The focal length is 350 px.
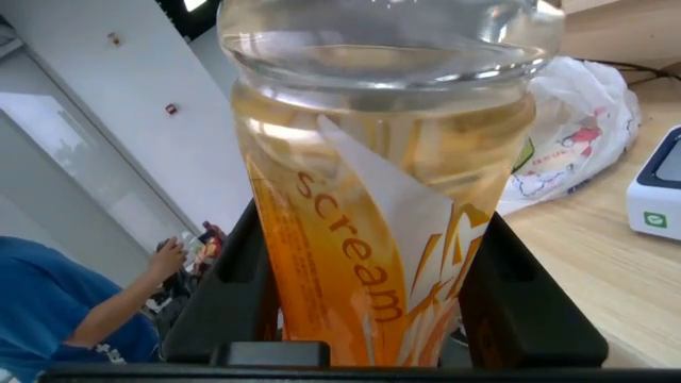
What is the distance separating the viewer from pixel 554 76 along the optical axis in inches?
22.58

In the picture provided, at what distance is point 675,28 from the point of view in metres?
0.558

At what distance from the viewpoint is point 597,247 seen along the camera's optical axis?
39.1 cm

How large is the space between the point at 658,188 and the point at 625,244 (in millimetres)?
75

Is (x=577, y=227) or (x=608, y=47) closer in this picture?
(x=577, y=227)

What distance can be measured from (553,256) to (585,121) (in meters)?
0.278

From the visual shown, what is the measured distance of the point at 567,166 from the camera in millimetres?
518

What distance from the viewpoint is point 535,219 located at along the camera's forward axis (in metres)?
0.474

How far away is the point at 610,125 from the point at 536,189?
0.440 feet

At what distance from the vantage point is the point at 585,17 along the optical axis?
0.661 metres

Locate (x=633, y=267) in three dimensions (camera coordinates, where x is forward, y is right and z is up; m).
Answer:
(0.350, 0.302, -0.079)

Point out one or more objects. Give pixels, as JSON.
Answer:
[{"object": "bottle", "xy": [383, 245]}]

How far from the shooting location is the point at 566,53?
2.454ft

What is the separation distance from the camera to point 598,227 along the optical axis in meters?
0.409

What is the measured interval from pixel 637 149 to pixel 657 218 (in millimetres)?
180

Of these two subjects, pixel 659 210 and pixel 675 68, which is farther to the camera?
pixel 675 68

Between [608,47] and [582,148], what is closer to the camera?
[582,148]

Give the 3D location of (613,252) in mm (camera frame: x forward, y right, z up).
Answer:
(374, 300, -68)
